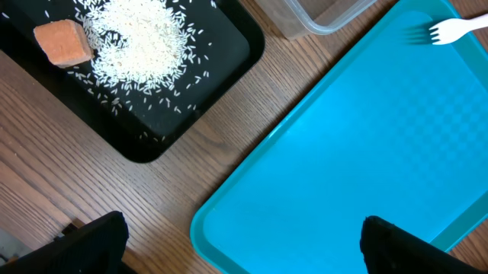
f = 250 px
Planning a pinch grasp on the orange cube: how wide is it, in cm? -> 3.9 cm
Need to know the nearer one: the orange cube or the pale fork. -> the orange cube
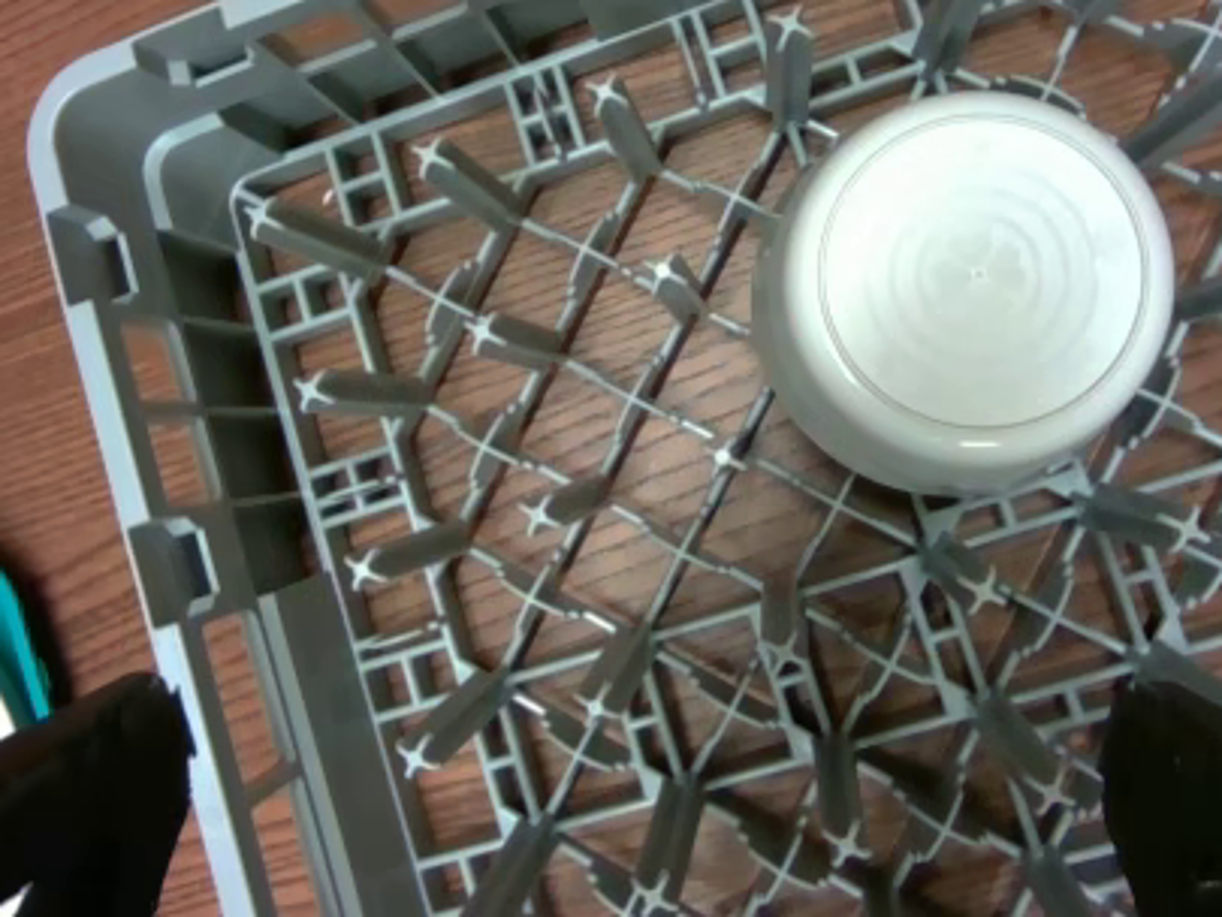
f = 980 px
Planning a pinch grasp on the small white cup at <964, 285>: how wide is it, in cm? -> 11.1 cm
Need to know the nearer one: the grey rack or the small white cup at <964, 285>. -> the small white cup
